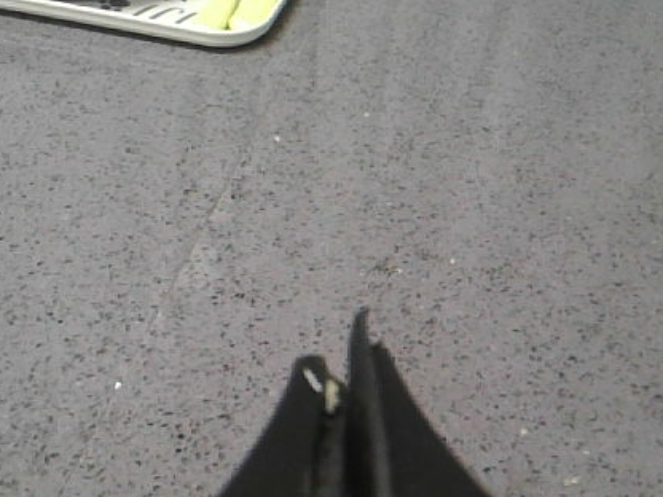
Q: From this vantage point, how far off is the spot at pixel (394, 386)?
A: 0.101 m
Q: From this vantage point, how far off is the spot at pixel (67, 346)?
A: 0.301 m
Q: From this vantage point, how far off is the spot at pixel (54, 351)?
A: 0.299 m
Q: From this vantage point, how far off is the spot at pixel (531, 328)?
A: 0.324 m
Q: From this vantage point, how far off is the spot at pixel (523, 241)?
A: 0.365 m
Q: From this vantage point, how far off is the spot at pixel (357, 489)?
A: 0.095 m
